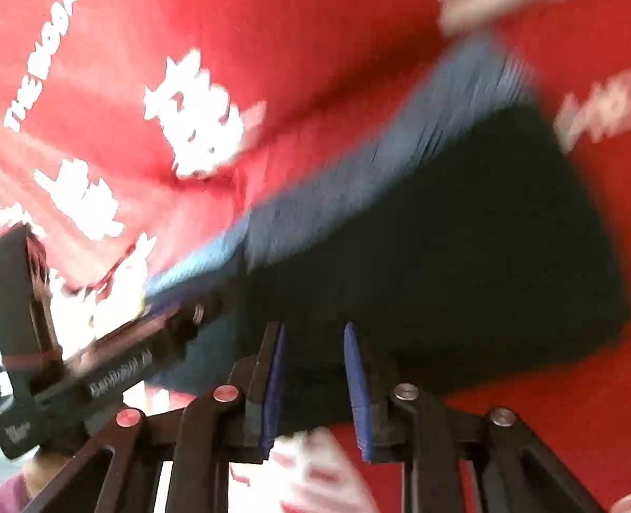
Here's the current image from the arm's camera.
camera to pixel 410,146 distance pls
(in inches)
Estimated at 8.3 in.
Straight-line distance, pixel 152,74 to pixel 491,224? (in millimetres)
About 344 mm, straight-line.
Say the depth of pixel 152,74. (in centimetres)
Its depth is about 27.5 cm.
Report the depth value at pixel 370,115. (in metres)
I'd say 0.261 m.
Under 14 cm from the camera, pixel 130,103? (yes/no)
No
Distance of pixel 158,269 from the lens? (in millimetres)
Estimated at 534 mm.
